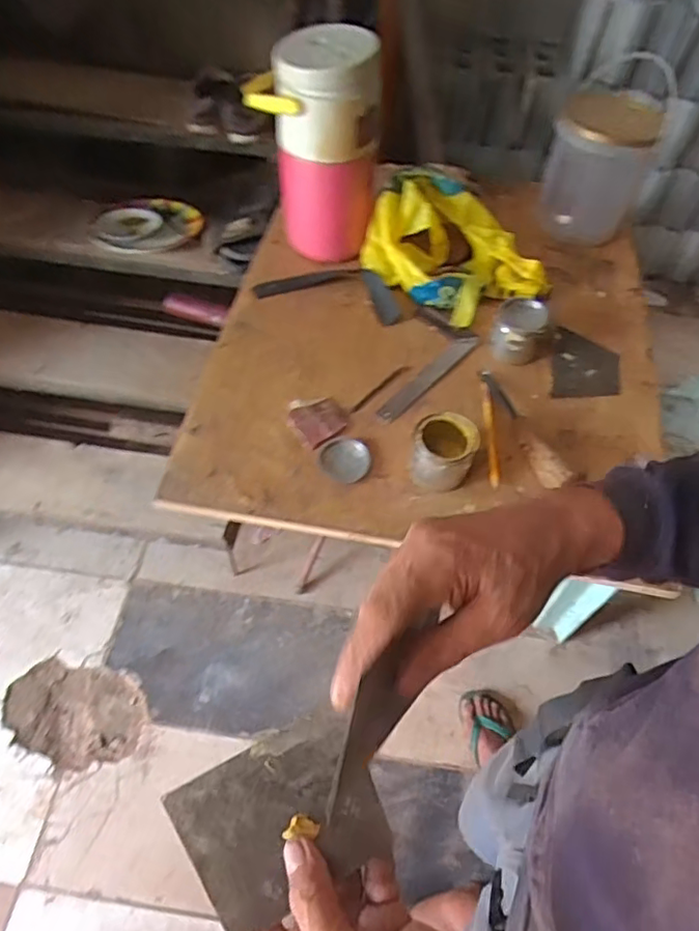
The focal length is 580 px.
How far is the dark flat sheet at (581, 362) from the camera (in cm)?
82.7
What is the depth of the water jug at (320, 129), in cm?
83.2
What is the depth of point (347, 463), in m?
0.717
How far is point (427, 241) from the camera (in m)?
0.815
